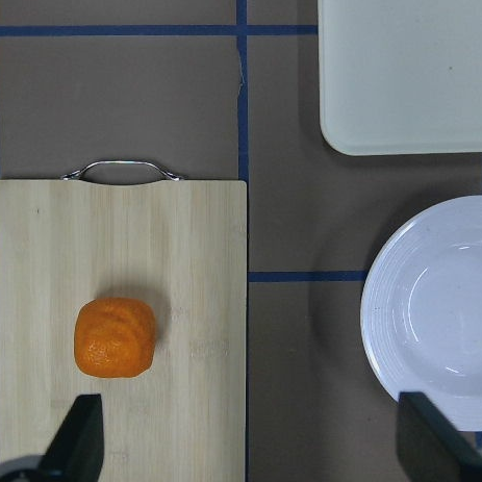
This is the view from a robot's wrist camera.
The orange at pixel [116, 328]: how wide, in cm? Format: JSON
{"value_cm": 6.7}

